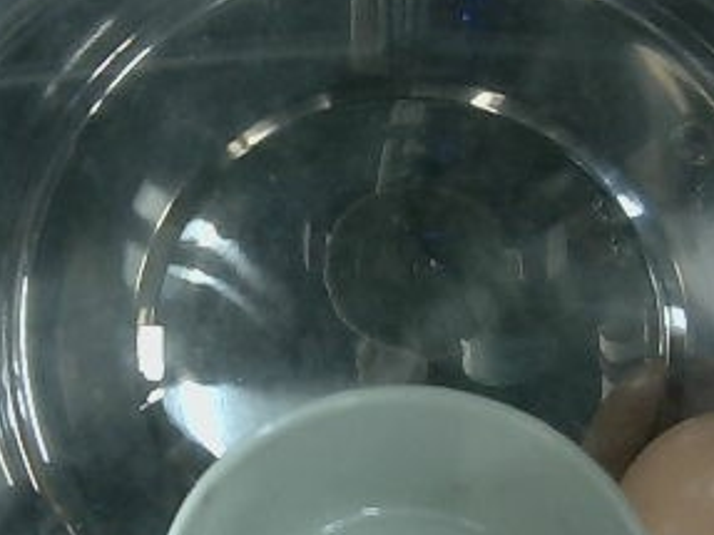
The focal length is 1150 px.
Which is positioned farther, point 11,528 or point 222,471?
point 11,528

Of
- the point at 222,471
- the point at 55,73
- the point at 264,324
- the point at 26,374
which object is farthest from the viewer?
the point at 264,324

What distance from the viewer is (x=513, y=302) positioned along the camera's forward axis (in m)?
0.281

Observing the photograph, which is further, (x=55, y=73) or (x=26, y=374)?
(x=26, y=374)

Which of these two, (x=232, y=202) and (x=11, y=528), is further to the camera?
(x=232, y=202)

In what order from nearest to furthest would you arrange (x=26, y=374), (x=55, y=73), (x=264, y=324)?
1. (x=55, y=73)
2. (x=26, y=374)
3. (x=264, y=324)

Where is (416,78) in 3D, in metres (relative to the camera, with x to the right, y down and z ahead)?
(0.014, -0.044, 0.266)

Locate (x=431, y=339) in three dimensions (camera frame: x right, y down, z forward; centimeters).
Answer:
(1.8, 1.8, 28.2)

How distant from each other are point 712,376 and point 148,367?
0.133 meters

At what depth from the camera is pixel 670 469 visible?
0.254 metres

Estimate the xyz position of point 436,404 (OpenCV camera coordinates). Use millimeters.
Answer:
(11, 19, 162)

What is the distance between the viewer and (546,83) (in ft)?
0.861

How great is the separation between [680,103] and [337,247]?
0.086m

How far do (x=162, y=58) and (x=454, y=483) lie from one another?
0.420ft

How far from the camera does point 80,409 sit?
0.270 metres

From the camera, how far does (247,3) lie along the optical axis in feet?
0.798

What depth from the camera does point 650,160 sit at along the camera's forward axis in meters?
0.264

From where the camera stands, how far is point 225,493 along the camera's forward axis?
0.162 m

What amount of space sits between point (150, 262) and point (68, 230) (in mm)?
23

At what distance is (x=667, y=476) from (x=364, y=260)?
0.281 ft

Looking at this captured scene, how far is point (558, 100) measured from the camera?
0.265 m

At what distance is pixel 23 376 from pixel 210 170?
0.210 ft

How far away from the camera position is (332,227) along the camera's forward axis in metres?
0.278
